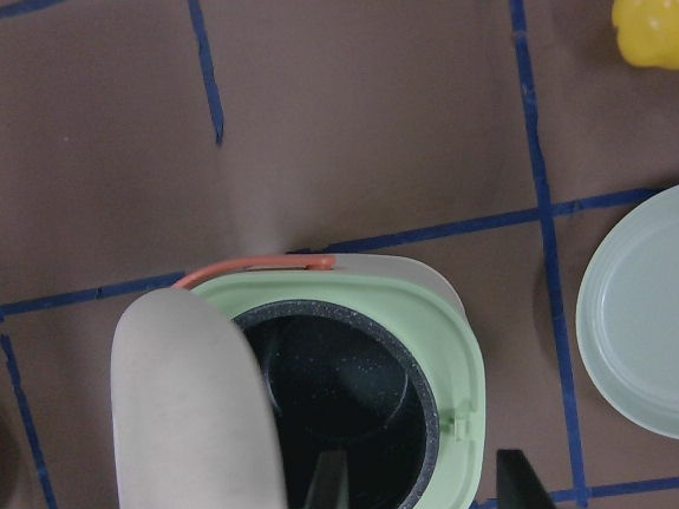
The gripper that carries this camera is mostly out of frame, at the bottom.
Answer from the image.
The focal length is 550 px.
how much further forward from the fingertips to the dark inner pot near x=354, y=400 23.0 cm
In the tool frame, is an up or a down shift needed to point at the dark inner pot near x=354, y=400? down
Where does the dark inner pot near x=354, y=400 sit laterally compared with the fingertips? 3.1 cm to the left
